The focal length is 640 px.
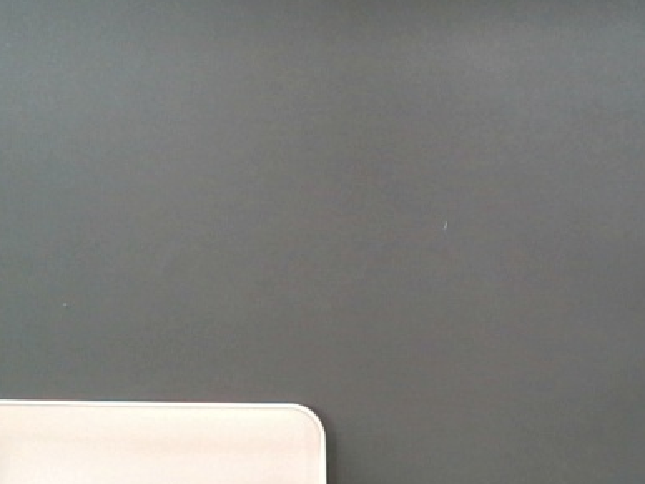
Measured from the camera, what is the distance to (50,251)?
644 mm

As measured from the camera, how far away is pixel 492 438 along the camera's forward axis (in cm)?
59.8

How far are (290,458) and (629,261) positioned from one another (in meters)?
0.376

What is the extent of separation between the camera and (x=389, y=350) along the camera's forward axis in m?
0.609

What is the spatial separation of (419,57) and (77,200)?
34.8 centimetres

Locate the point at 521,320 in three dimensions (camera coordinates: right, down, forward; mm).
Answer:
(189, 74, 589)

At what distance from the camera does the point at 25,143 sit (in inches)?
25.27

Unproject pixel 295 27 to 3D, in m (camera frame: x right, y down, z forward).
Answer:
(-0.023, -0.194, 0.602)

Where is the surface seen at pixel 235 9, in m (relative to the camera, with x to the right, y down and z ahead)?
(-0.077, -0.211, 0.608)

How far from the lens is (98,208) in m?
0.636

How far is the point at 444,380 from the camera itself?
60.2 centimetres

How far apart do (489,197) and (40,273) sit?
0.433m

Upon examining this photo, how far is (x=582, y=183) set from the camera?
57.4 cm

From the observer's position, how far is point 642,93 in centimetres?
56.2

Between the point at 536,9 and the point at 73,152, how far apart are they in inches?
17.59

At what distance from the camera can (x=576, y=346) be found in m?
0.582

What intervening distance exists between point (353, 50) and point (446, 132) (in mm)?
113

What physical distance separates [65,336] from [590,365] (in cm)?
50.7
